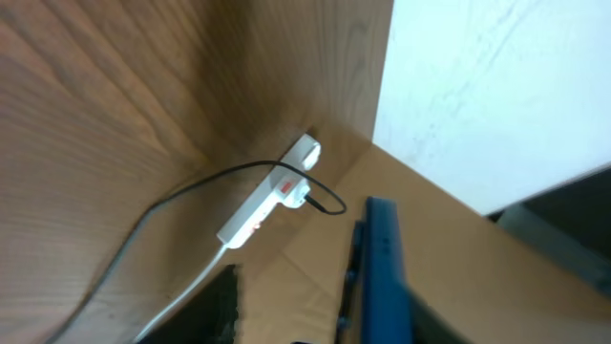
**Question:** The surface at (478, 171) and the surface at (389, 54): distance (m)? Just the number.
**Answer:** 0.317

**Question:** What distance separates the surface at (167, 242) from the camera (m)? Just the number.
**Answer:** 0.361

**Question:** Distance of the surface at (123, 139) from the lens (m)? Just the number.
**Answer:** 0.223

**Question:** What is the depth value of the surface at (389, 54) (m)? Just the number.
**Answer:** 0.549

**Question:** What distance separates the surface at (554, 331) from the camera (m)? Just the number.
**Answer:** 0.687

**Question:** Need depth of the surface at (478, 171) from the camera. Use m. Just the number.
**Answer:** 0.653

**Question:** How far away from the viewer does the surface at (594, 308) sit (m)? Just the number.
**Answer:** 0.689

